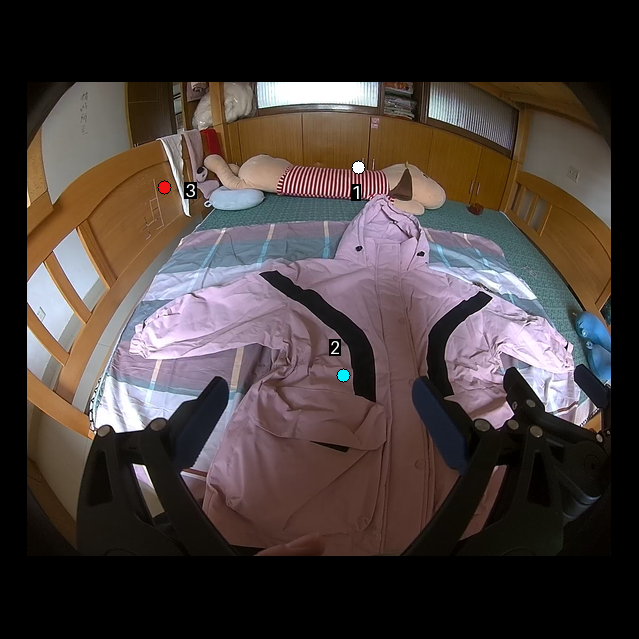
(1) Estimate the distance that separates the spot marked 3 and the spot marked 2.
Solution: The Euclidean distance from the spot marked 3 to the spot marked 2 measures 880 mm.
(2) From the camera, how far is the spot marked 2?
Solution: The distance between the lens and the spot marked 2 is 358 mm.
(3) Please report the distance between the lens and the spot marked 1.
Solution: Relative to the camera, the spot marked 1 sits at a depth of 1074 mm.
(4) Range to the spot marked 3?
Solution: The camera sees the spot marked 3 at a depth of 590 mm.
